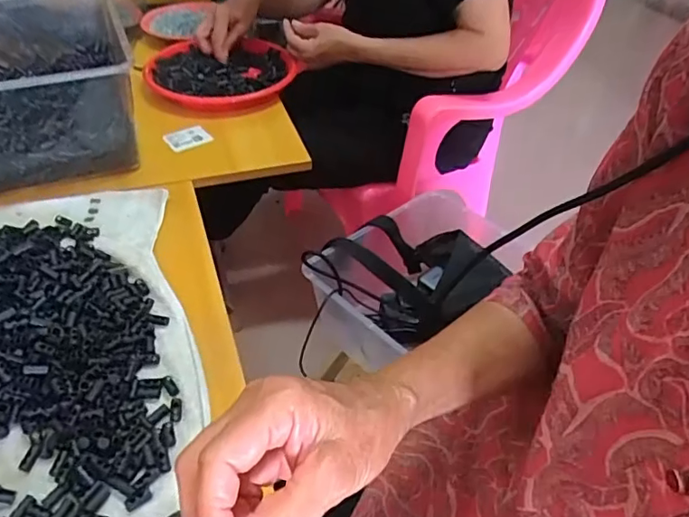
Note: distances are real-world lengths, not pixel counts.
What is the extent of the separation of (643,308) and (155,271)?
0.451 m

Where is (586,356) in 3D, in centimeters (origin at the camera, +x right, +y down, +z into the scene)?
(14.3, 5.8, 32.2)

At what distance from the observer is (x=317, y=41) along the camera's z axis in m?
0.890

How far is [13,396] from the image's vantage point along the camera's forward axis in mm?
440

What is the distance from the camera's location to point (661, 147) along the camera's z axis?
0.917 feet

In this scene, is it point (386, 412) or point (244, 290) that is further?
point (244, 290)

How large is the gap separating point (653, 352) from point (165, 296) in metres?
0.431

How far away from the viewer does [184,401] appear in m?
0.459

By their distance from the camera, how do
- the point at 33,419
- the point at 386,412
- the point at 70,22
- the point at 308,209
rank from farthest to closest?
the point at 308,209, the point at 70,22, the point at 33,419, the point at 386,412

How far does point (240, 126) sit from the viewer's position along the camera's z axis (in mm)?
805

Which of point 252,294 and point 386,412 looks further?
point 252,294

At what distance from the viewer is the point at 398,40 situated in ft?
2.917

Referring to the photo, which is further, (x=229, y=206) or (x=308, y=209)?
(x=308, y=209)

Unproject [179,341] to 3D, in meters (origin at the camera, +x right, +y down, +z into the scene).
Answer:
(-0.155, 0.078, 0.509)

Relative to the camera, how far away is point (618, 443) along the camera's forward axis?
29.5cm

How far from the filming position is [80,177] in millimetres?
683

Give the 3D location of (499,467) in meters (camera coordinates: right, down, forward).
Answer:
(0.130, 0.175, 0.455)

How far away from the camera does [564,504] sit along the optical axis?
0.325 metres

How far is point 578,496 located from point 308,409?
0.577 ft

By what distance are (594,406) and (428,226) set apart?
619mm

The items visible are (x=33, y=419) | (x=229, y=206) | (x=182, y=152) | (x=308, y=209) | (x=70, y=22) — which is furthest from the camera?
(x=308, y=209)

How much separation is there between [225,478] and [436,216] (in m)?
0.710

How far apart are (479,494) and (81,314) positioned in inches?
15.26
